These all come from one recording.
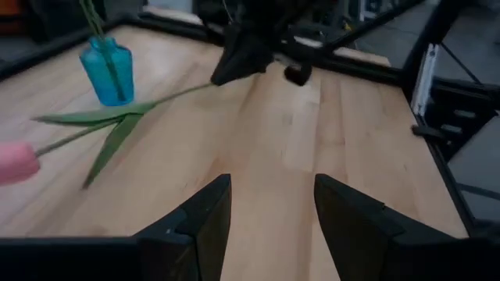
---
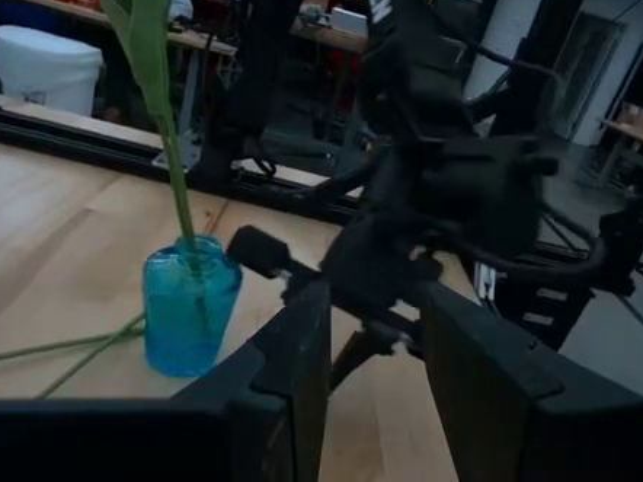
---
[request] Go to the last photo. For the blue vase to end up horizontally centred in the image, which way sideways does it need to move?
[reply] right
